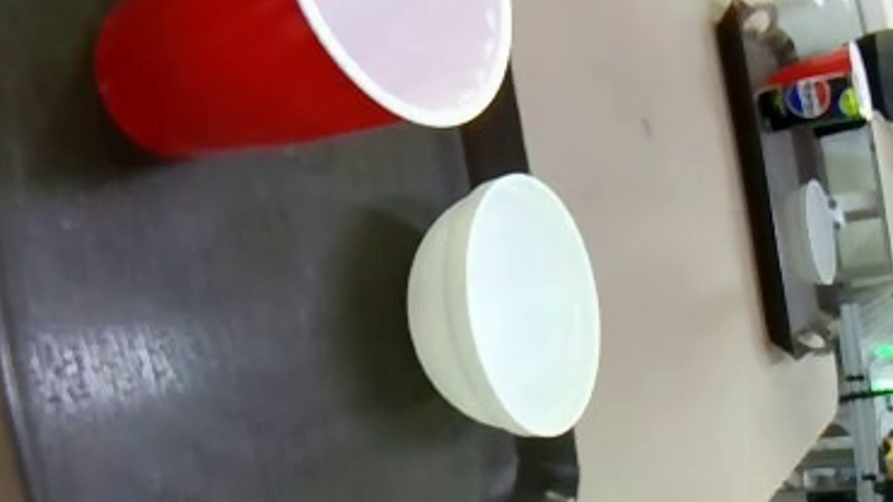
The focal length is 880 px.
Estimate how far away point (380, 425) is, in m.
0.35
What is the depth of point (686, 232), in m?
0.71
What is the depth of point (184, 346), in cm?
27.0
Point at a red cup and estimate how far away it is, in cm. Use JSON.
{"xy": [382, 25], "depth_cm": 24.1}
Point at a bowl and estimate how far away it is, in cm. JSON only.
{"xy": [500, 290], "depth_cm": 34.6}
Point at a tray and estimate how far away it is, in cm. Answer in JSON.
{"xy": [249, 462], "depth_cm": 29.1}
